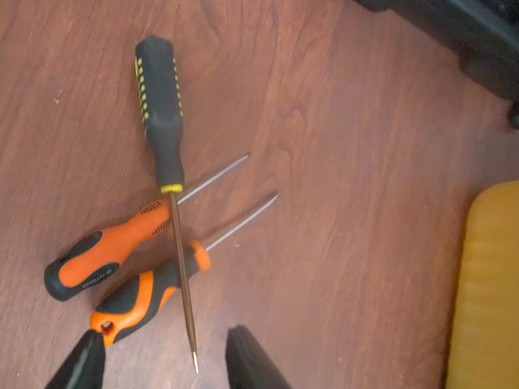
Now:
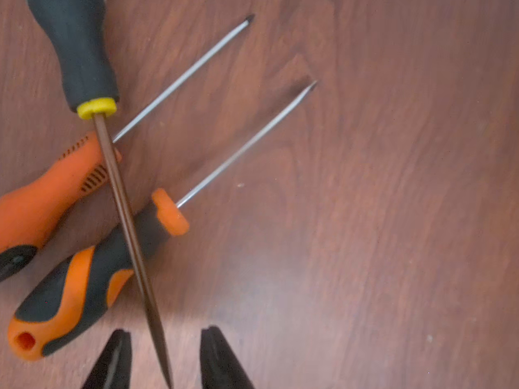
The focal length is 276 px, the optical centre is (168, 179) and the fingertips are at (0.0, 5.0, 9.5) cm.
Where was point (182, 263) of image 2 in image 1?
[198, 291]
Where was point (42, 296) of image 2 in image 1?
[120, 298]
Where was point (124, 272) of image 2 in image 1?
[172, 289]
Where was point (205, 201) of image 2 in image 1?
[216, 253]
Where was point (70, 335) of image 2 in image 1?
[135, 327]
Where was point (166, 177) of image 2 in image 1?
[195, 235]
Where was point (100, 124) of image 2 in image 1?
[172, 198]
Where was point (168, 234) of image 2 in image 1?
[198, 268]
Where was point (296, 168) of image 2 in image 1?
[268, 240]
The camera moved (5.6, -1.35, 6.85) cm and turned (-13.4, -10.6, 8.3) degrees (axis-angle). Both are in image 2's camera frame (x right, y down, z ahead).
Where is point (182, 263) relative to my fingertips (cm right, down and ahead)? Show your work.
In image 1: (198, 291)
Lens distortion: small
Corrected for the turn = (198, 291) rotated by (13.4, 10.6, -8.3) degrees = (259, 215)
Disparity in x = 259 − 182 = 77 px
Pixels from centre = 259 − 168 = 91 px
Depth = (focal length × move right − pixels from centre × move ahead) ÷ disparity = (276 × 5.6 − 91 × 6.85) ÷ 77 = (1545.6 − 623.35) ÷ 77 = 922.25 ÷ 77 = 12.0 cm
Right of the camera ≈ 0.6 cm
Down from the camera ≈ 3.4 cm
From the fingertips = (right, down, depth) − fingertips = (0.6, 3.4, 12.0) − (0.0, 5.0, 9.5) = (0.6, -1.6, 2.5) cm
Between the fingers? no
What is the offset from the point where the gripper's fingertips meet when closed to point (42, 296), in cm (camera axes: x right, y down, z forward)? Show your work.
In image 1: (120, 298)
Lens distortion: small
Corrected for the turn = (120, 298) rotated by (13.4, 10.6, -8.3) degrees = (185, 228)
Disparity in x = 185 − 42 = 143 px
Pixels from centre = 185 − 168 = 17 px
Depth = (focal length × move right − pixels from centre × move ahead) ÷ disparity = (276 × 5.6 − 17 × 6.85) ÷ 143 = (1545.6 − 116.45) ÷ 143 = 1429.15 ÷ 143 = 10.0 cm
Right of the camera ≈ -4.6 cm
Down from the camera ≈ 4.0 cm
From the fingertips = (right, down, depth) − fingertips = (-4.6, 4.0, 10.0) − (0.0, 5.0, 9.5) = (-4.6, -1.0, 0.5) cm
Between the fingers? maybe
